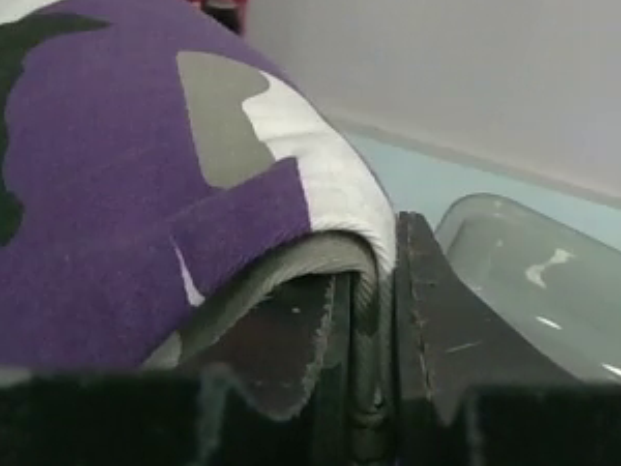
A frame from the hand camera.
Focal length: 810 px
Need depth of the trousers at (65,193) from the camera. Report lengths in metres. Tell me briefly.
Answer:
0.144m or so.
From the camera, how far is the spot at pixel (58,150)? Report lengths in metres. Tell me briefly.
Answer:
Its depth is about 0.153m.
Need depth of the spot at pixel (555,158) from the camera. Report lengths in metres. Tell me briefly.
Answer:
0.786m from the camera.
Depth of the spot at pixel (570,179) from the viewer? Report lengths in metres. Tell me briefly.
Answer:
0.802m from the camera.
